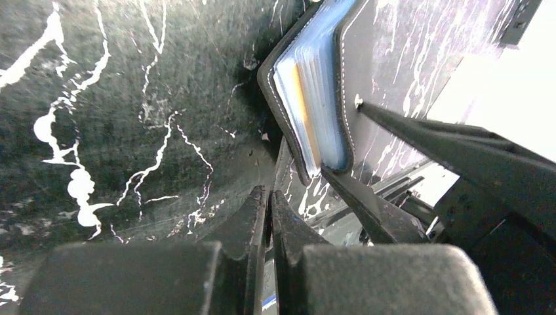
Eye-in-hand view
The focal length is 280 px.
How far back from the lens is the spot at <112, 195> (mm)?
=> 121 mm
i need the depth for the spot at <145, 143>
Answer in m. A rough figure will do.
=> 0.12 m
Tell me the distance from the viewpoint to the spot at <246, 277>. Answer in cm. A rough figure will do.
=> 5 cm
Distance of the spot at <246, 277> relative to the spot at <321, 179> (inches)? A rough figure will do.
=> 8 in
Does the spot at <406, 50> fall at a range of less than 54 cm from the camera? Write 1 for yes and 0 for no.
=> 1
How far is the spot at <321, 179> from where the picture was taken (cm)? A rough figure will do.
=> 25 cm
